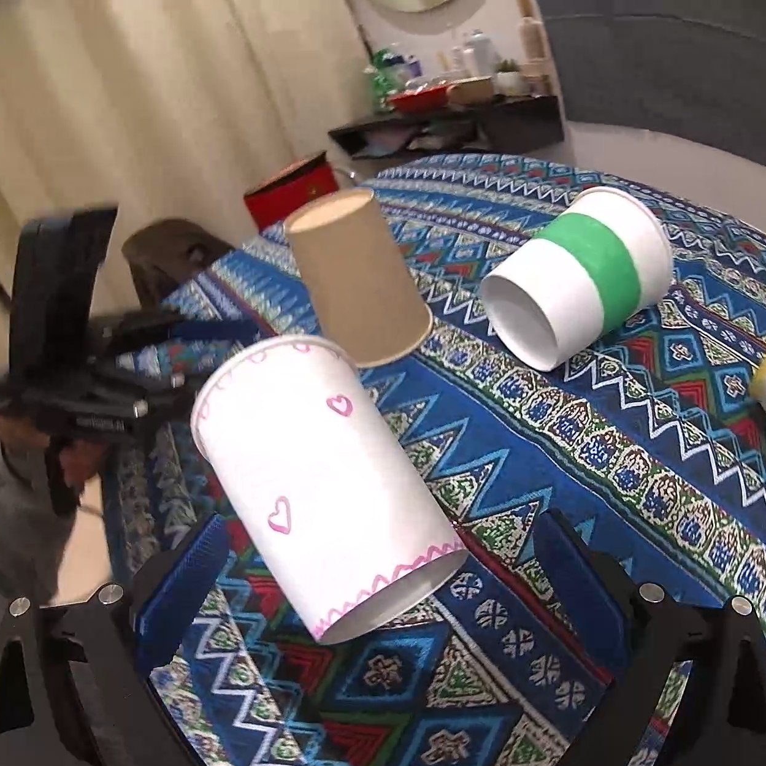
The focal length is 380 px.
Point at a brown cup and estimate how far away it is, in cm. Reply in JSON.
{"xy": [366, 300], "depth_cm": 18.6}
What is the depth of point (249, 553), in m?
0.155
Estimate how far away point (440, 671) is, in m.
0.103
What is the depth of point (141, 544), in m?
0.172
